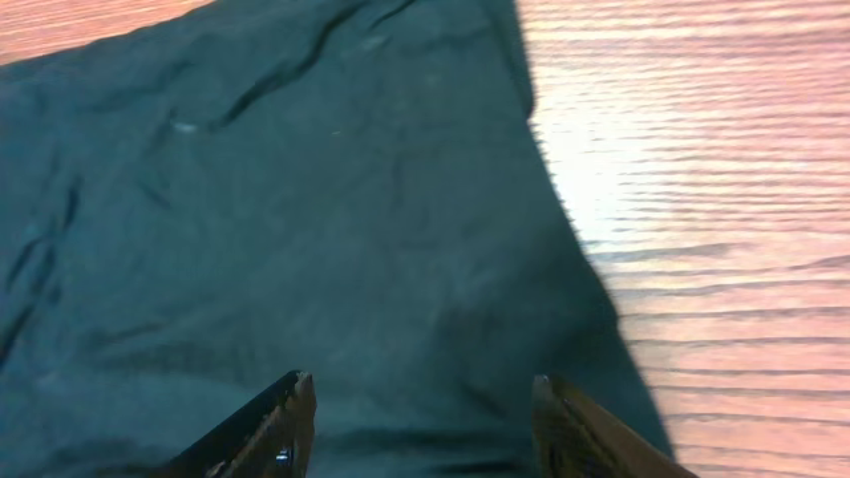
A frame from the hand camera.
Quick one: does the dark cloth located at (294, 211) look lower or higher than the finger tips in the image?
Higher.
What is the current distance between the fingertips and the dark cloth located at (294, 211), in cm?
15.6 centimeters.
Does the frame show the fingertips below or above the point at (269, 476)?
Above.
